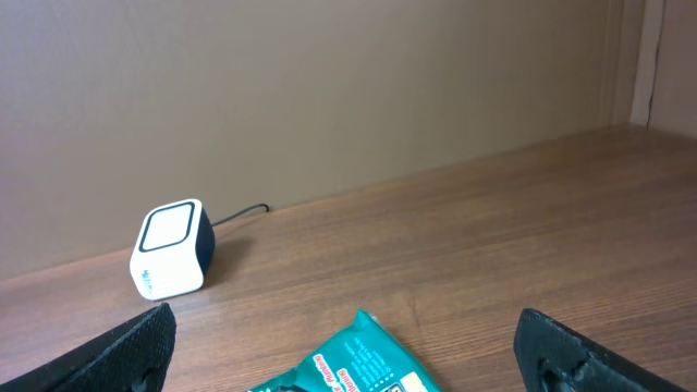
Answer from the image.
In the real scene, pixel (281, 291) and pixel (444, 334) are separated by 19.9 centimeters, point to point.
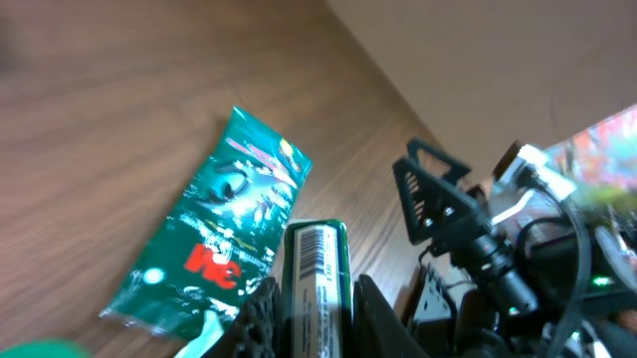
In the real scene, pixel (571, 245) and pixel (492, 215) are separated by 7.5 centimeters, point to point.
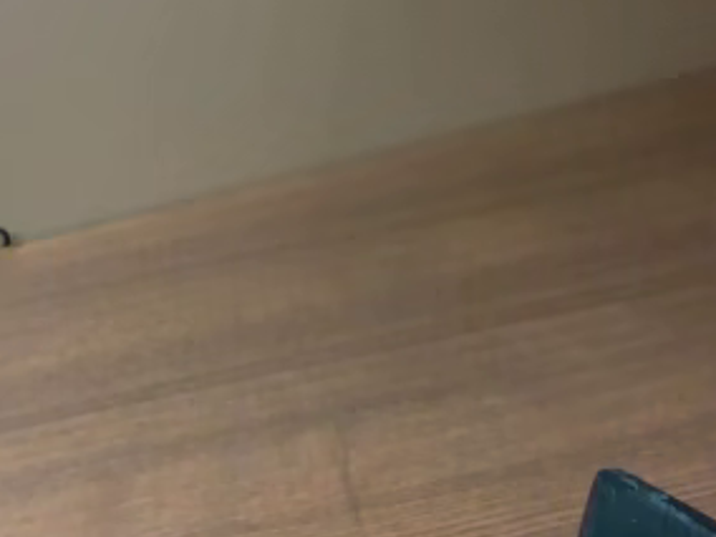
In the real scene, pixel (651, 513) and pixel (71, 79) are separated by 53.8 centimeters, point to point.
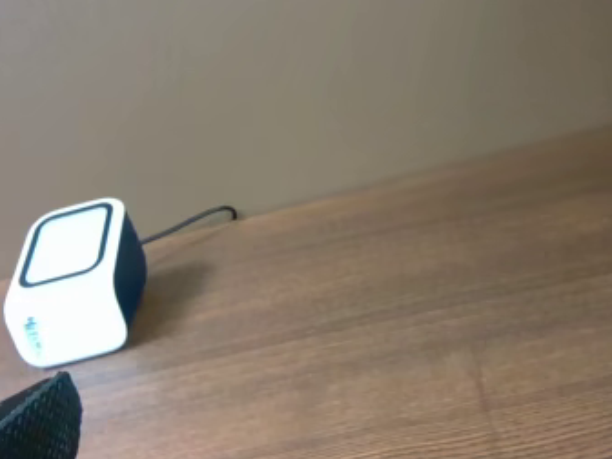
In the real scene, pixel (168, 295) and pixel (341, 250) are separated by 16.0 centimeters, point to point.
